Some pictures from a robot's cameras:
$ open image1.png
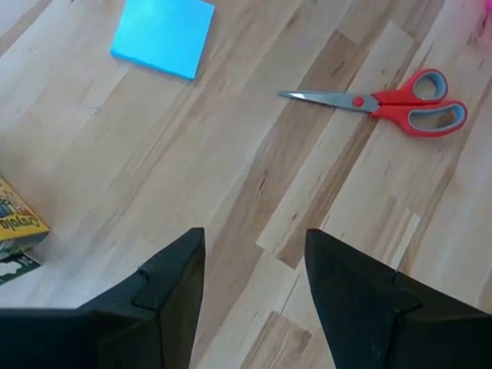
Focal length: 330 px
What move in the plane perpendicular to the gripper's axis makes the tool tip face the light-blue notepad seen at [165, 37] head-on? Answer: left 7.1cm / up 8.1cm
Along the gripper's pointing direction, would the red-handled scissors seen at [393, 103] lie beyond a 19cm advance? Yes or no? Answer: yes
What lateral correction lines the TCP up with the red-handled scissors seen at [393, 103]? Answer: right 15.5cm
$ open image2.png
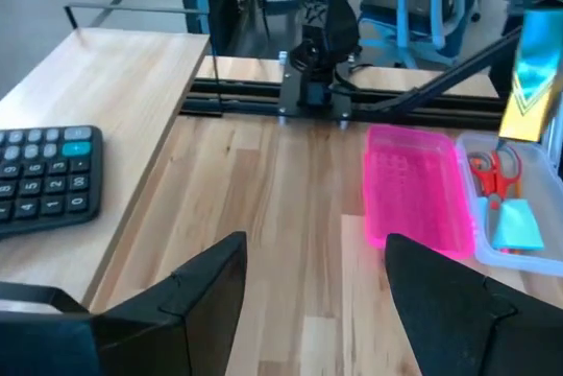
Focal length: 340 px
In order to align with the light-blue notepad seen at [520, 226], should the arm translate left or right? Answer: right
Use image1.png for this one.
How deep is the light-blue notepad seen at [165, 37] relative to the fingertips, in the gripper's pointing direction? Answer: around 23.4cm
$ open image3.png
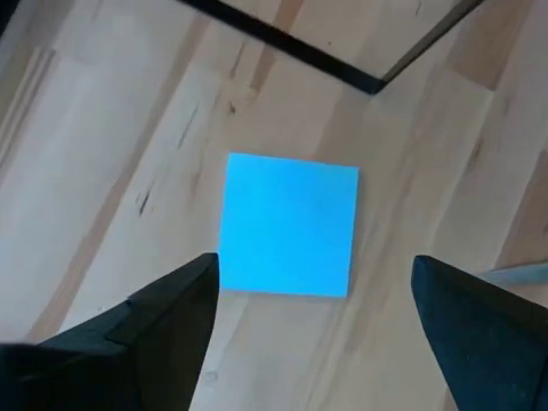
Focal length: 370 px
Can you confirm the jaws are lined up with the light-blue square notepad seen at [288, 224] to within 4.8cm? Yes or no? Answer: yes
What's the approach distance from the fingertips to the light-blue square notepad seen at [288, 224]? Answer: around 10.6cm
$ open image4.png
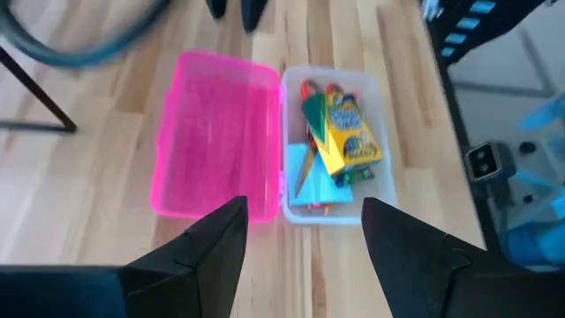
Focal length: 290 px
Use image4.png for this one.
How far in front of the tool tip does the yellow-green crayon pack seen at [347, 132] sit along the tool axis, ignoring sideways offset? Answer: around 23.3cm
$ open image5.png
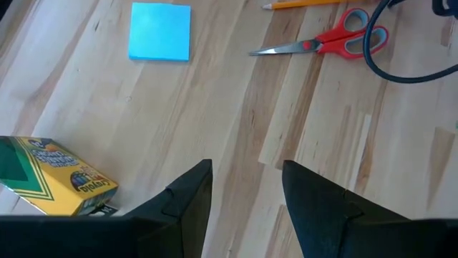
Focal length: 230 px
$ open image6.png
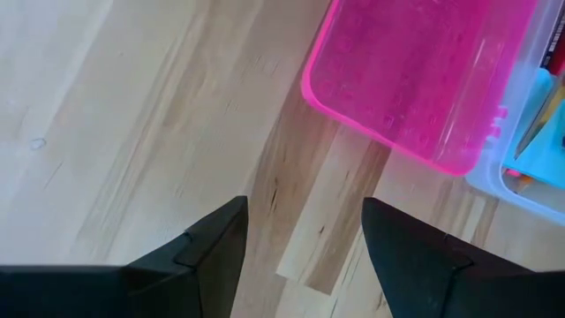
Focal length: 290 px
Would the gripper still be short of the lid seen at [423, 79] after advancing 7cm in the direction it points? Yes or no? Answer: yes
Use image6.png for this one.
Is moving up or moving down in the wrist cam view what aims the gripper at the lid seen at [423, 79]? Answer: up
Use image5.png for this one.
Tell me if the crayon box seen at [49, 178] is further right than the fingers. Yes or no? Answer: no
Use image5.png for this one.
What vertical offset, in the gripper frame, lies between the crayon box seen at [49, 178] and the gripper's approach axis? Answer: down 5.3cm
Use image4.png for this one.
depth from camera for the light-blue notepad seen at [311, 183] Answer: around 34.4cm
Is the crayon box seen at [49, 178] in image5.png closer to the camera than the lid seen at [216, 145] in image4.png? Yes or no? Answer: yes
